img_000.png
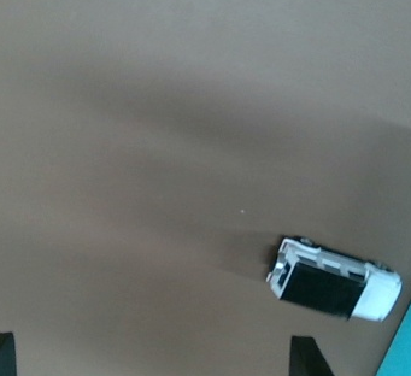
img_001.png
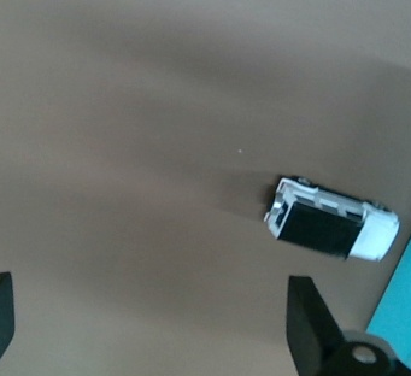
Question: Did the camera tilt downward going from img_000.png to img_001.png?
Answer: yes

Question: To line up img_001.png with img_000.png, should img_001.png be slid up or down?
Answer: down

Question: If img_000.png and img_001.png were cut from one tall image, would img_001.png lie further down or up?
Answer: down

